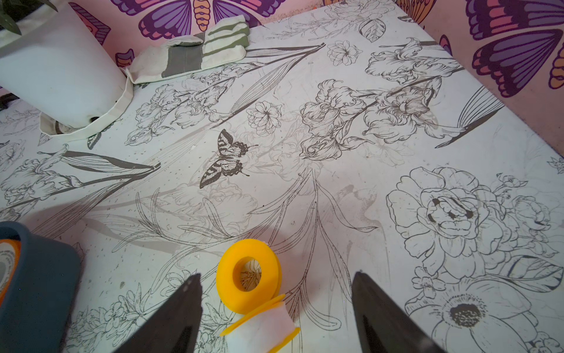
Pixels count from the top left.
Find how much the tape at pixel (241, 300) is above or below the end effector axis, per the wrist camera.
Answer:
81 millimetres down
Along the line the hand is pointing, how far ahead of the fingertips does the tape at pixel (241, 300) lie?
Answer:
45 millimetres
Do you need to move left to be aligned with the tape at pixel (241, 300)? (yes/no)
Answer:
yes
